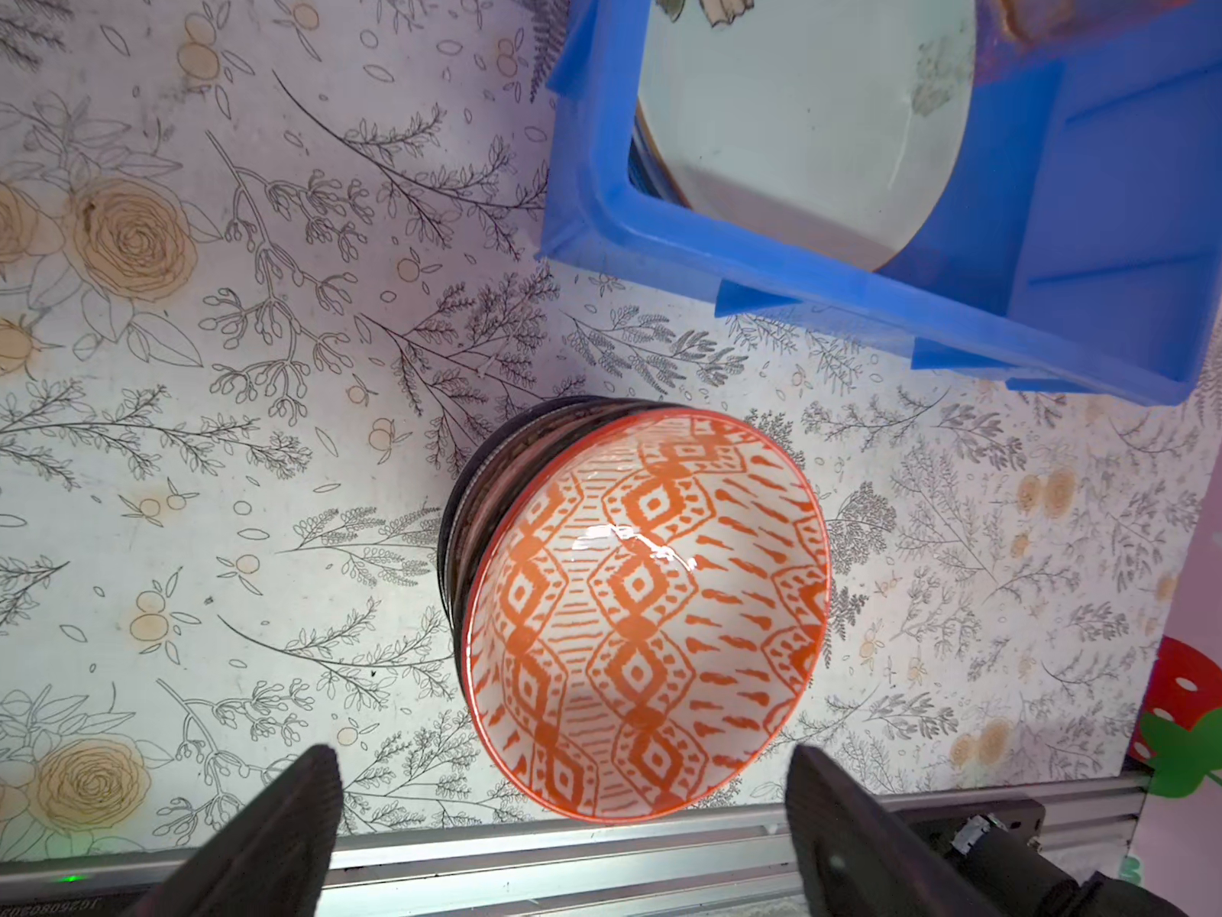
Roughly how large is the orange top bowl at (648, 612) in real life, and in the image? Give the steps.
True size ~ 11.8 cm
Opposite edges: (545, 807), (749, 427)
Size in pixels = sqrt((749 - 545)**2 + (807 - 427)**2) = 431 px
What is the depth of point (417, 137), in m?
0.216
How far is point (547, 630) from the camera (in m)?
0.187
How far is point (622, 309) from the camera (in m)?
0.260
